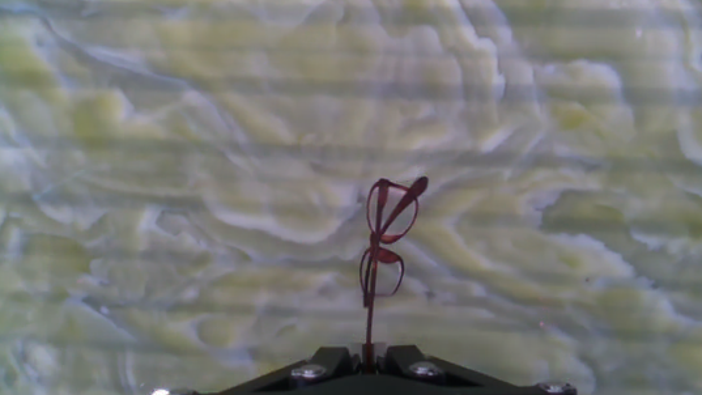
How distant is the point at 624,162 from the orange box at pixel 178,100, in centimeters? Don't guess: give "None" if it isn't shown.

None

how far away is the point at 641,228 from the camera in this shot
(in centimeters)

34.1 centimeters.

